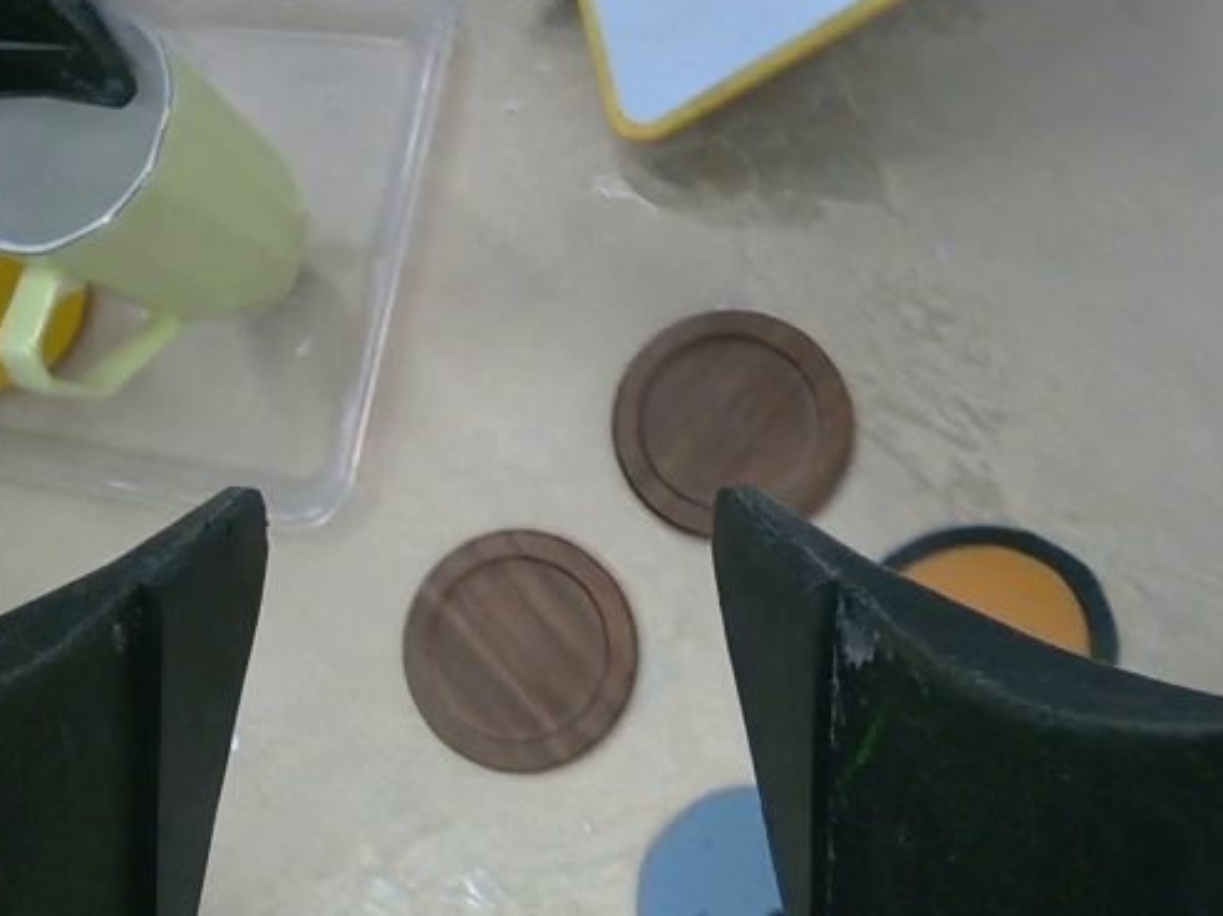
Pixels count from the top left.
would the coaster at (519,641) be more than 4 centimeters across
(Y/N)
Y

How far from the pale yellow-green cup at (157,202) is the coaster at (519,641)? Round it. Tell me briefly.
About 20 centimeters, straight-line.

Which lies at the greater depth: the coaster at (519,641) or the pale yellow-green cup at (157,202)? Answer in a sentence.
The coaster is the farther one.

